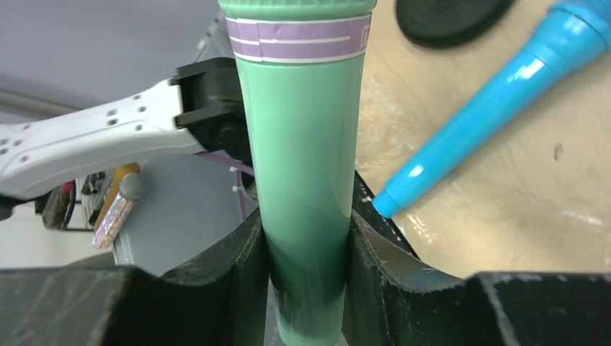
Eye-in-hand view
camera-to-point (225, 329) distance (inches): 2.1
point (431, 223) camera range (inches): 11.4
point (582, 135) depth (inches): 9.0
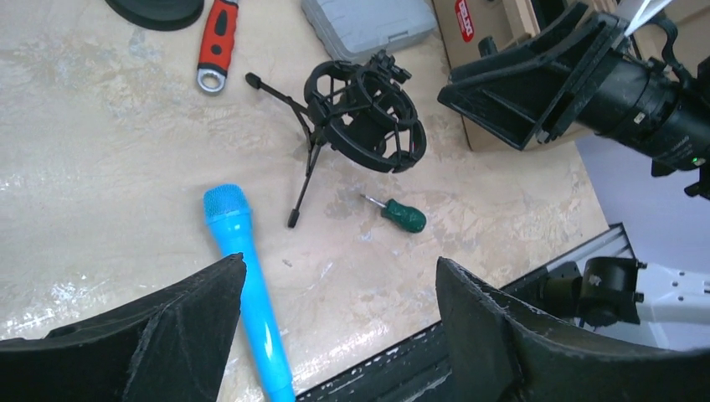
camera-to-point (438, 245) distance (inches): 20.7
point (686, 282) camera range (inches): 16.8
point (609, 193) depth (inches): 29.3
